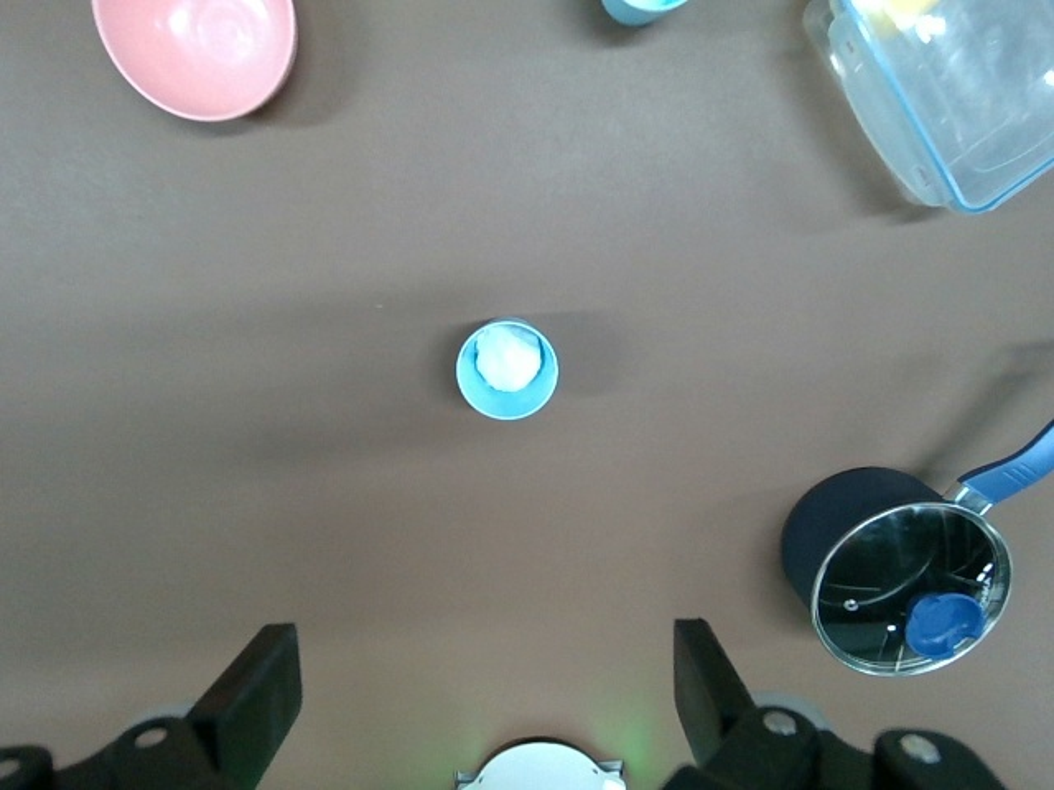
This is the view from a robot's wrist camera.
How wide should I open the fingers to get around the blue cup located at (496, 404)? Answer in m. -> approximately 0.086 meters
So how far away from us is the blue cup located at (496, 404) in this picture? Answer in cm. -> approximately 54.7 centimeters
